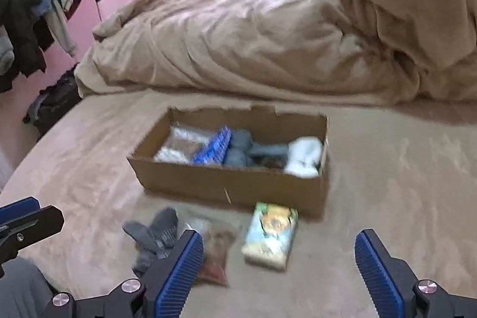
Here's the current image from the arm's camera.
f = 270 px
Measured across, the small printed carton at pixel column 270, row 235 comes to 4.9cm.
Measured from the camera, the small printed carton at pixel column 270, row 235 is 27.3cm away.
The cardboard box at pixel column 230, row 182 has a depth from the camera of 29.5cm.
